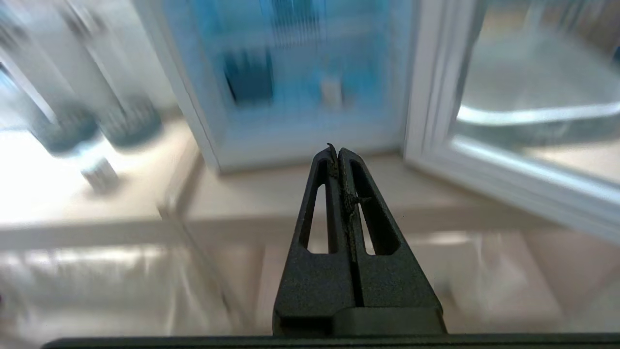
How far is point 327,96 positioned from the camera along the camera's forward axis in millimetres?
593

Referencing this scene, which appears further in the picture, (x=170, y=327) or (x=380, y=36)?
(x=170, y=327)

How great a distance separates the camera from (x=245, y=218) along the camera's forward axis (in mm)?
514

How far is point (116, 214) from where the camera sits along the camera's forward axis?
0.55 m

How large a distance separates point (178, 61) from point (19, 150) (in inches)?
23.60

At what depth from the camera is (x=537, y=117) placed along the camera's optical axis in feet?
1.71

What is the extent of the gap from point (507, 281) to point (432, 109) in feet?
2.35

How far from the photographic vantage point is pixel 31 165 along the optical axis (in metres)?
0.69

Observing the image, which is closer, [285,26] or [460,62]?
[460,62]

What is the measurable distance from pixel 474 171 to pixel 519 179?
2.22 inches

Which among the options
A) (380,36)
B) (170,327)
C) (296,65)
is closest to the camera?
(380,36)

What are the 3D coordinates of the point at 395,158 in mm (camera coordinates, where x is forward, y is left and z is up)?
(561, -152, 28)

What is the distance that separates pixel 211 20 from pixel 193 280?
0.66 meters

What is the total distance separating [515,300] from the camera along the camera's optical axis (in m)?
0.85

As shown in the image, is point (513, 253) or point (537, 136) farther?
point (513, 253)

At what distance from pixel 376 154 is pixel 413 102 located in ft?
0.50

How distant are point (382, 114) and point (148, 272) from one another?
75.6 centimetres

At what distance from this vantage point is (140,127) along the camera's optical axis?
0.67 m

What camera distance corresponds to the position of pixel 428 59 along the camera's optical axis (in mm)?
380

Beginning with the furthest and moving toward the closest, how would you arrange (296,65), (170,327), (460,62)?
(170,327) > (296,65) > (460,62)

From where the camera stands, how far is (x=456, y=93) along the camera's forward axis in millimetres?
411

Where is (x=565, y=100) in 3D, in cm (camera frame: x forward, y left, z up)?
(62.4, -51.5, 15.0)

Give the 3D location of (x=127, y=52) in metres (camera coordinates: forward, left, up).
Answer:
(0.646, 0.379, 0.254)
